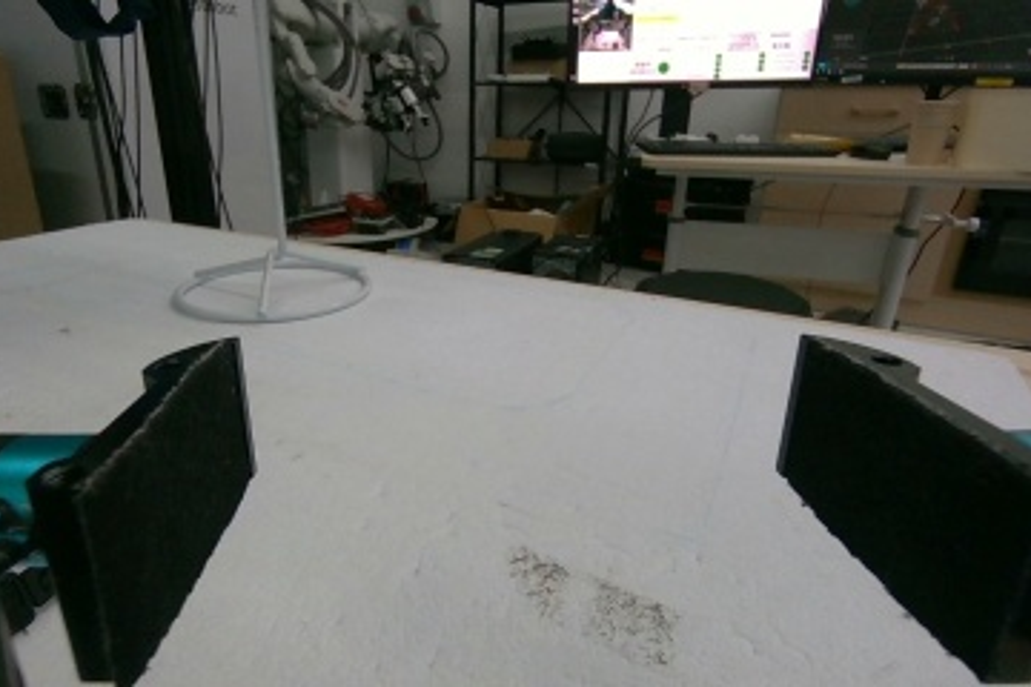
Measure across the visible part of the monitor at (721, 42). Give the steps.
True size ≈ 58.2 cm
Edges: (574, 42), (814, 42)
Apparent size = 814 - 574 = 240 px
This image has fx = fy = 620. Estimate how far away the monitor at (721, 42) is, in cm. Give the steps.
Distance = focal length · true size / apparent size = 620 · 58.2 / 240 = 150.3 cm
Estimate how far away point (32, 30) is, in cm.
201.1
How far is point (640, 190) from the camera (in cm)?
276.9
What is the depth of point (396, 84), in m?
3.140
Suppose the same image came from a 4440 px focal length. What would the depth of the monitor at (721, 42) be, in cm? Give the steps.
Distance = focal length · true size / apparent size = 4440 · 58.2 / 240 = 1076.7 cm
